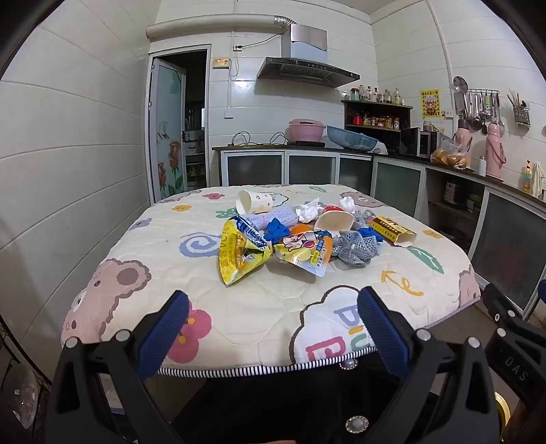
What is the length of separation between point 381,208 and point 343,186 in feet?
1.172

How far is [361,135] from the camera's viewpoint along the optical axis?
154.1 centimetres

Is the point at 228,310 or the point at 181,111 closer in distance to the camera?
the point at 228,310

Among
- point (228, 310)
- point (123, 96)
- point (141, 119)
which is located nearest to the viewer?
point (228, 310)

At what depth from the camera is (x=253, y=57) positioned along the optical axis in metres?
1.571

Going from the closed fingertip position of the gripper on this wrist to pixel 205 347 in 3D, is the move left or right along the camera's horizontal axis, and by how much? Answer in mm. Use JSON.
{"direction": "left", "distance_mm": 70}

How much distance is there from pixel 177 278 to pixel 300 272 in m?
0.180

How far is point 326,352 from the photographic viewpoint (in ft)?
0.629

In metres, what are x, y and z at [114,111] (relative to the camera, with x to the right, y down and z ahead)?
(-1.171, -0.896, 1.019)

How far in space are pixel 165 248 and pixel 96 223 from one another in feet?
3.552

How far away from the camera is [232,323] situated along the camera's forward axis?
0.705ft

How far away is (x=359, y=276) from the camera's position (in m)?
0.291

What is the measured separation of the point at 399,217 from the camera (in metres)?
0.569

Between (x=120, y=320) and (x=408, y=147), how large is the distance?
6.553 feet

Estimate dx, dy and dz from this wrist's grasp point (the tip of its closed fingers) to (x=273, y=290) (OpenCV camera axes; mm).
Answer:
(0, 40, 138)

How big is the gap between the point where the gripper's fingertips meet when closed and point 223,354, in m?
0.115

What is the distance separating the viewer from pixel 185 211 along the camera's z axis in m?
0.556

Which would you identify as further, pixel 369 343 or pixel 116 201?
pixel 116 201

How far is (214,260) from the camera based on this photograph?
32.7cm

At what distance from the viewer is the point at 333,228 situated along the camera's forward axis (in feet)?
1.429

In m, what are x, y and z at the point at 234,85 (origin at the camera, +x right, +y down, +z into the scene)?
(-0.384, -1.455, 1.687)

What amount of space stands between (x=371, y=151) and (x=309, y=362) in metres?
1.986

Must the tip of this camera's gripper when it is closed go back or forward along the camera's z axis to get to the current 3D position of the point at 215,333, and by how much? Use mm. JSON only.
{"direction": "forward", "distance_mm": 70}

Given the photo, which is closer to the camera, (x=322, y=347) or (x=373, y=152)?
(x=322, y=347)

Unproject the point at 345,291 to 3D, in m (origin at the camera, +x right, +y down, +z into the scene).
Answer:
(0.097, 0.078, 0.261)

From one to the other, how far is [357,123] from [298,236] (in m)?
2.272

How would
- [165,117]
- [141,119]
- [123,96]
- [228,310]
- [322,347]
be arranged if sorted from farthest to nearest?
[165,117] > [141,119] > [123,96] > [228,310] > [322,347]
